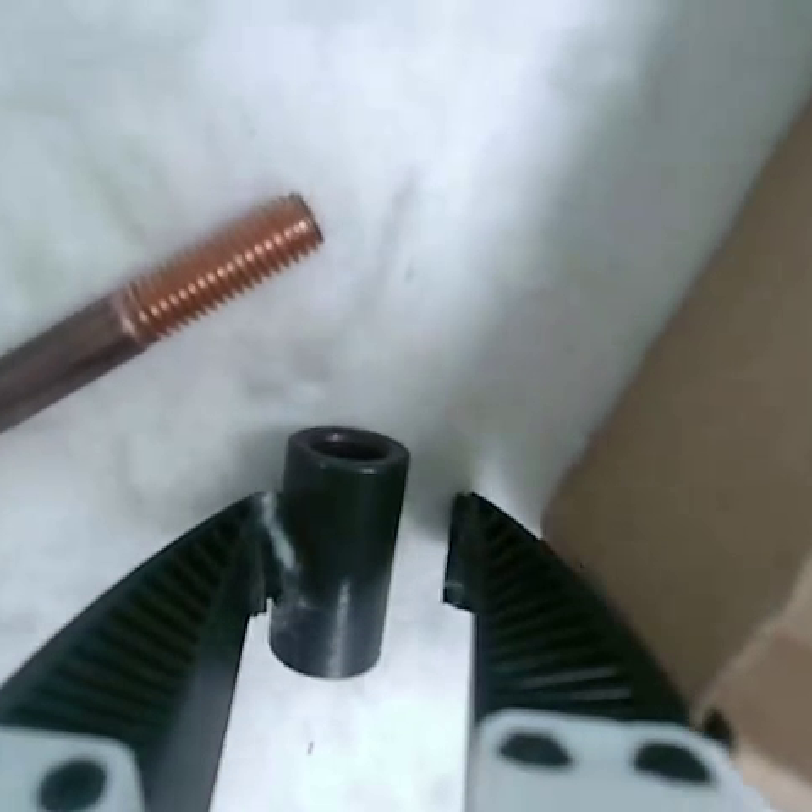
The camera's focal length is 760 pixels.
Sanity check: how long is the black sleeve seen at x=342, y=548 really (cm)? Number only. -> 4.1
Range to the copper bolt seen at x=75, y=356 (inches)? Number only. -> 4.8
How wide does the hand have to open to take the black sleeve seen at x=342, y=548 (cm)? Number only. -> 1.7
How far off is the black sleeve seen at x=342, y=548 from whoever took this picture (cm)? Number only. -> 12.0
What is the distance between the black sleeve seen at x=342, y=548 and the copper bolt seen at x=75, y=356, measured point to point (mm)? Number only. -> 52
